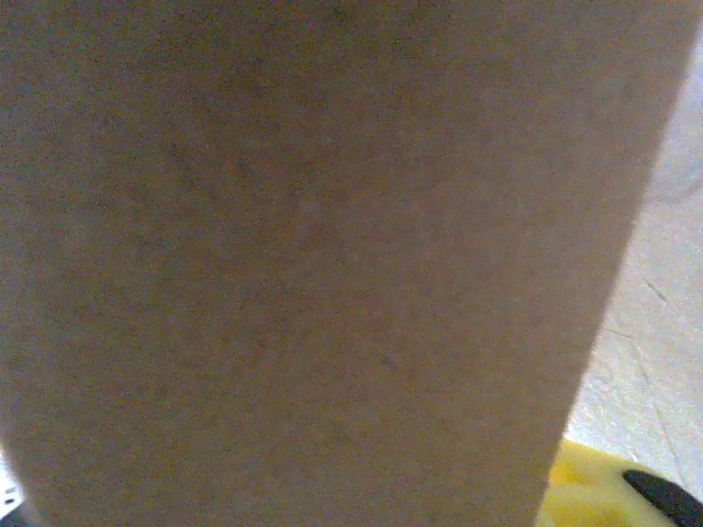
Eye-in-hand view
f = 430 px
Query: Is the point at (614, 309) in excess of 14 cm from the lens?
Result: No.
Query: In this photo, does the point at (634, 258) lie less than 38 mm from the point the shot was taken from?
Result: No.
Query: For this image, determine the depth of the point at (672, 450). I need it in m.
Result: Approximately 0.094 m.
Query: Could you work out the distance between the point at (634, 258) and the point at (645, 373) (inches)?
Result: Estimated: 1.1 in.
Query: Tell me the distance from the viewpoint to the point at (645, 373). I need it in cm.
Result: 9.5 cm or so.
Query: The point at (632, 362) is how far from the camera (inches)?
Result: The camera is 3.8 in from the point at (632, 362).
